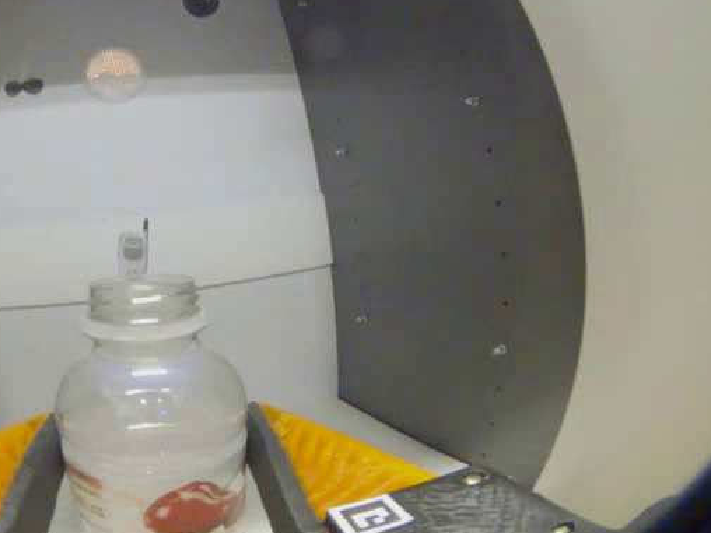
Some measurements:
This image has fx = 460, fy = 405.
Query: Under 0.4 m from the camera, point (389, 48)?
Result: Yes
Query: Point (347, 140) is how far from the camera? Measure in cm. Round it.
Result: Somewhere near 37 cm.
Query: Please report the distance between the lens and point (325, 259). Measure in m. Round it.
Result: I'd estimate 0.44 m.
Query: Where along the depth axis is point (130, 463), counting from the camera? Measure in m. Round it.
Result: Maybe 0.10 m.
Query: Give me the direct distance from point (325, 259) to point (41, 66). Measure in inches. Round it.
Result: They're about 13 in apart.
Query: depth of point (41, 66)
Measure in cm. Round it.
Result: Estimated at 28 cm.
